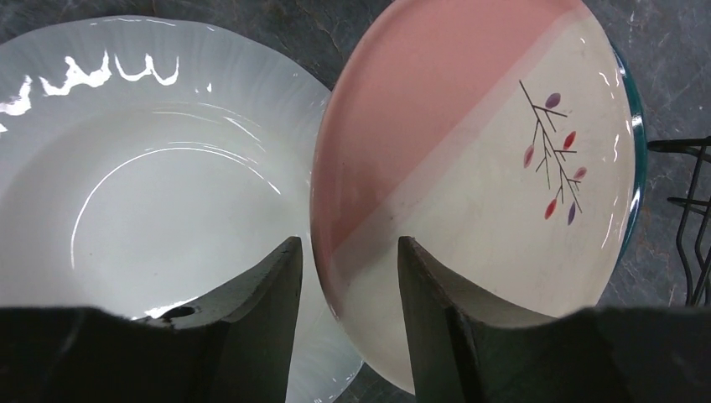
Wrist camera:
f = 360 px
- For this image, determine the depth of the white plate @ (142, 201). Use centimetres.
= 15.6
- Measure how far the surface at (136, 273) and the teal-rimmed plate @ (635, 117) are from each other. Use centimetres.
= 28.4
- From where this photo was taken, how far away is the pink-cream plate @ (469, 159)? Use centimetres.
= 17.0
